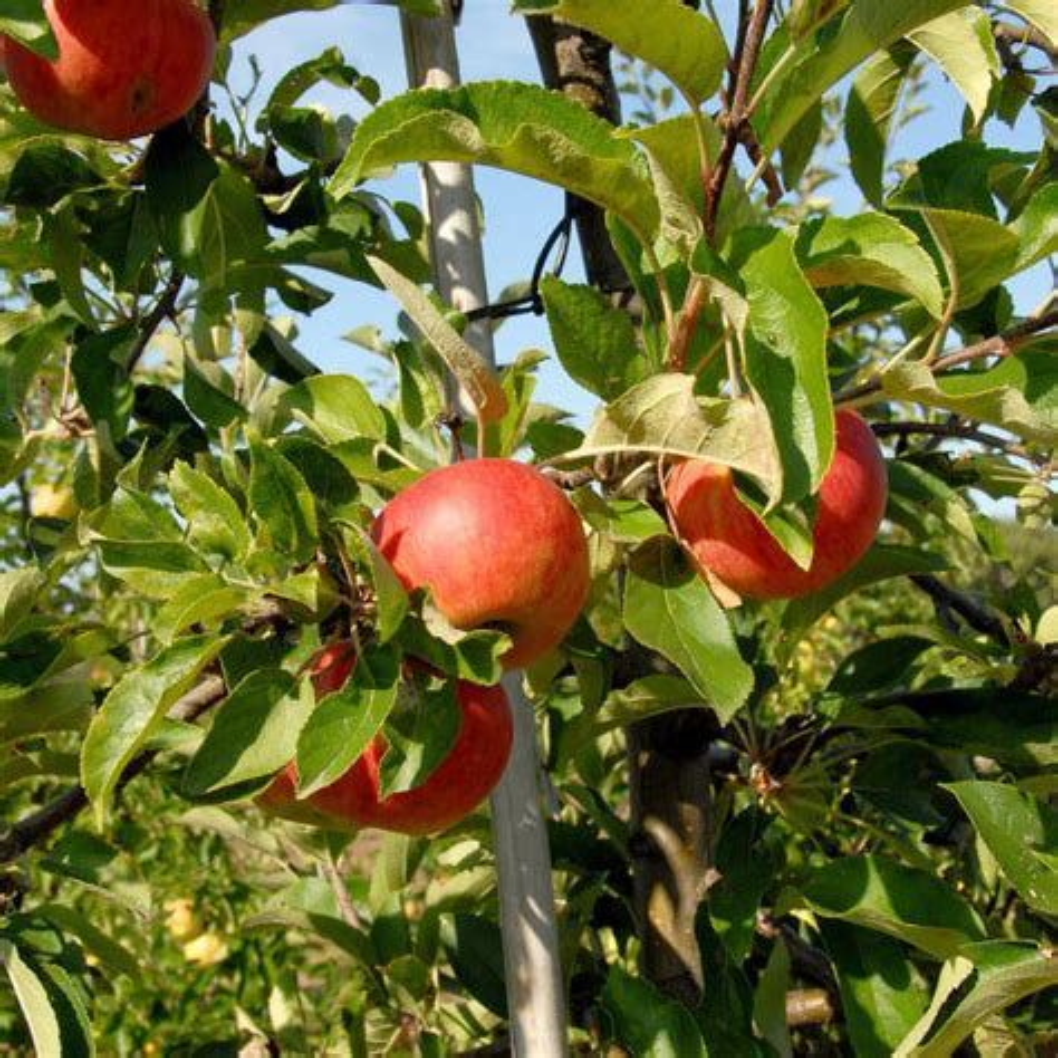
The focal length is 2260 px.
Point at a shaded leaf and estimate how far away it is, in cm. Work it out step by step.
Location: (139, 713)
Opposite edges: (85, 791), (197, 637)
Size in pixels = √((197 - 85)² + (791 - 637)²) = 190 px
Real size ≈ 6.0 cm
Depth = focal length · real size / size in pixels = 2260 · 6.0 / 190 = 71.4 cm
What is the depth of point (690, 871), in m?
0.951
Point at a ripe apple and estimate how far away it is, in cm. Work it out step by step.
Location: (409, 804)
Opposite edges: (260, 800), (510, 744)
Size in pixels = √((510 - 260)² + (800 - 744)²) = 256 px
Real size ≈ 8.6 cm
Depth = focal length · real size / size in pixels = 2260 · 8.6 / 256 = 75.9 cm
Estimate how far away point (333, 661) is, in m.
0.734
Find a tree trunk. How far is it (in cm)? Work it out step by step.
Location: (675, 733)
Opposite edges: (574, 30), (688, 1001)
Size in pixels = √((688 - 574)² + (1001 - 30)²) = 978 px
Real size ≈ 41.8 cm
Depth = focal length · real size / size in pixels = 2260 · 41.8 / 978 = 96.6 cm
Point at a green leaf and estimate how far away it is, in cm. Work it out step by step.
Location: (507, 143)
Opposite edges: (362, 121), (641, 168)
Size in pixels = √((641 - 362)² + (168 - 121)²) = 283 px
Real size ≈ 8.5 cm
Depth = focal length · real size / size in pixels = 2260 · 8.5 / 283 = 67.9 cm
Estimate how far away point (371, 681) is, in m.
0.691
